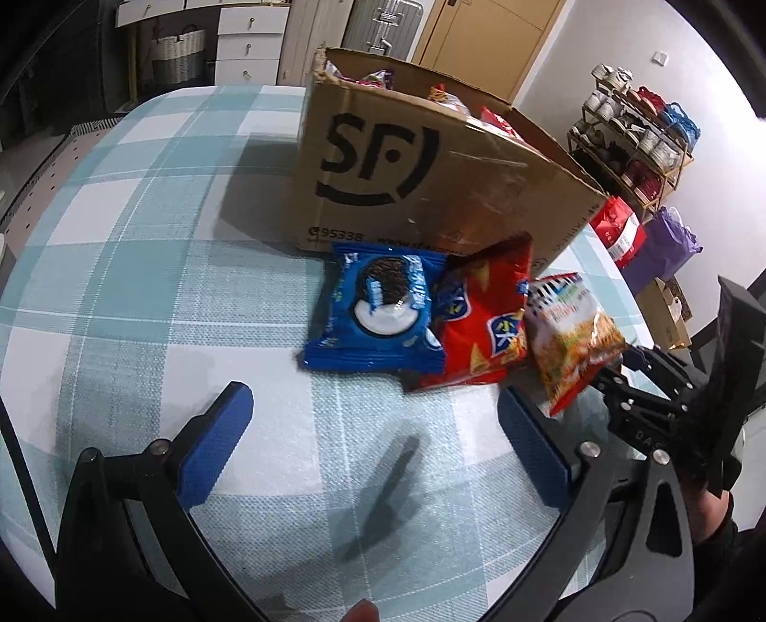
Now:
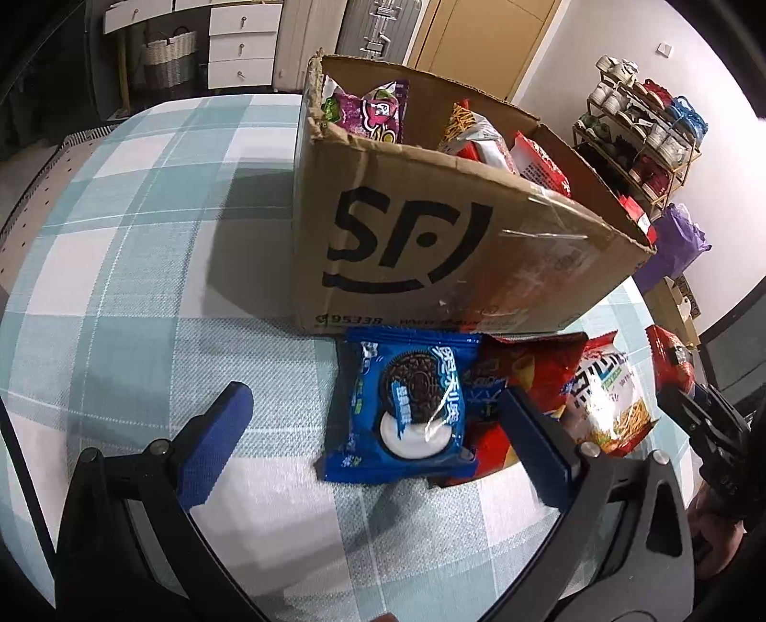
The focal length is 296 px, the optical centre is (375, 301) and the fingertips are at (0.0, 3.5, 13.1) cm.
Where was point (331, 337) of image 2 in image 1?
[321, 257]
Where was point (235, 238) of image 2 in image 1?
[245, 187]
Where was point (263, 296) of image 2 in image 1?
[267, 227]
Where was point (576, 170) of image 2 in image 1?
[539, 141]
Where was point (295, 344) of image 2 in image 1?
[289, 261]
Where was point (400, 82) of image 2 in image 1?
[388, 71]
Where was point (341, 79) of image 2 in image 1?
[340, 66]
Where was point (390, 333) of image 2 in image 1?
[369, 247]
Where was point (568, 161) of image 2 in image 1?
[531, 132]
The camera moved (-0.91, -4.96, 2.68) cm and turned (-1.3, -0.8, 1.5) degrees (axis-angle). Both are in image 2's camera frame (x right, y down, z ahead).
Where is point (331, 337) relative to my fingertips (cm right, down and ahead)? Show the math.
Match in image 1: (321, 257)
Lens distortion: small
Corrected for the turn = (321, 257) rotated by (1.3, 0.8, -1.5) degrees = (324, 252)
Disparity in y = 252 − 337 = -85 px
Pixels from centre = 252 − 301 = -49 px
Depth = (focal length × move down − pixels from centre × move ahead) ÷ disparity = (296 × (-4.96) − (-49) × 2.68) ÷ (-85) = (-1468.16 − (-131.32)) ÷ (-85) = -1336.84 ÷ (-85) = 15.7 cm
Right of the camera = (x − centre x) × depth ÷ focal length = (331 − 375) × 15.7 ÷ 296 = -2.3 cm
Down from the camera = (y − centre y) × depth ÷ focal length = (337 − 301) × 15.7 ÷ 296 = 1.9 cm
Offset = (right, down, depth) − fingertips = (-2.3, 1.9, 15.7) − (0.0, 3.5, 13.1) = (-2.3, -1.6, 2.6) cm
Between the fingers? no
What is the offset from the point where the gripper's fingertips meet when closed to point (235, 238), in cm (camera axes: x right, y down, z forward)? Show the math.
Match in image 1: (245, 187)
Lens distortion: too large to triangulate
Depth ≈ 17.4 cm
Right of the camera ≈ -9.1 cm
Down from the camera ≈ -4.1 cm
Offset = (right, down, depth) − fingertips = (-9.1, -4.1, 17.4) − (0.0, 3.5, 13.1) = (-9.1, -7.6, 4.3) cm
Between the fingers? no
